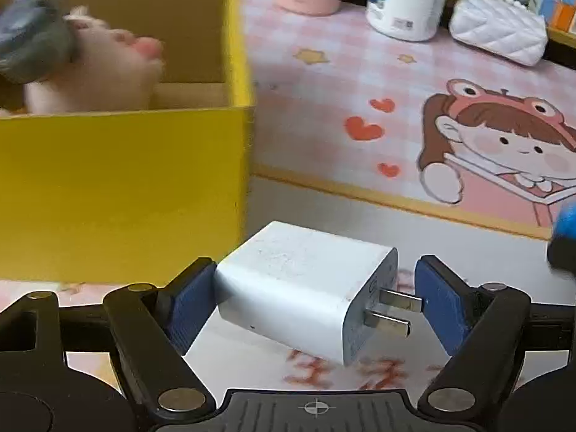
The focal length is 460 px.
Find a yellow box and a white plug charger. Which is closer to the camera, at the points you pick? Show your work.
Yellow box: pixel (40, 185), depth ~ 17.7 cm
White plug charger: pixel (311, 287), depth ~ 12.8 cm
Comparison: 12.8 < 17.7
Closer: white plug charger
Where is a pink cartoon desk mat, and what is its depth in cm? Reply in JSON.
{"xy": [502, 99], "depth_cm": 46.8}
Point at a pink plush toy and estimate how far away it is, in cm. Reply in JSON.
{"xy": [101, 68], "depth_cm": 23.2}
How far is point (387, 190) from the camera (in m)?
0.330
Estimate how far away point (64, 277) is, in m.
0.222
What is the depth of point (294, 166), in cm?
33.5
